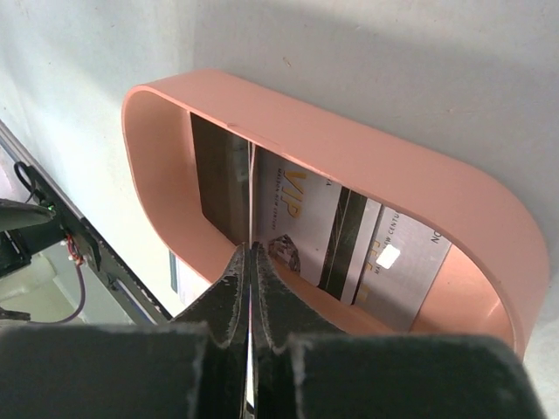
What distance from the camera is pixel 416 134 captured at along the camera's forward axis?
135 mm

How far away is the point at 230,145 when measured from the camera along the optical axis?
0.611ft

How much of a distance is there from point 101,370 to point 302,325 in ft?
0.168

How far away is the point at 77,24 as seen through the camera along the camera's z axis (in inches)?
10.37

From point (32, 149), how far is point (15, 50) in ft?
0.588

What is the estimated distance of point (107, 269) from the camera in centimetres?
51.6

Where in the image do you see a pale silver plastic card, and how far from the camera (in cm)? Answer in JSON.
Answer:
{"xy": [300, 218], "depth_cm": 17.9}

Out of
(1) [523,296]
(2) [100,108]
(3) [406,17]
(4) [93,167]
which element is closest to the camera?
(1) [523,296]

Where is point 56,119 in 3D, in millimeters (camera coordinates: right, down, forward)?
(-240, -97, 387)

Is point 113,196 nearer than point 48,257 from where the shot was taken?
Yes

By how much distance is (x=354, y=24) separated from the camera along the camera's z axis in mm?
131

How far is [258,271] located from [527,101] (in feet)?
0.295

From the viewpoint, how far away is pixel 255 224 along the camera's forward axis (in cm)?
20.4

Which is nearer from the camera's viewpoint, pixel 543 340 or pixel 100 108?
pixel 543 340

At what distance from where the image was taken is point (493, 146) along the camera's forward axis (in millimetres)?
120

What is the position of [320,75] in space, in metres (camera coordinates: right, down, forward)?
(0.016, -0.053, 0.150)

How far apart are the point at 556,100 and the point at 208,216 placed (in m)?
0.173

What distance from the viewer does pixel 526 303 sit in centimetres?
9.9
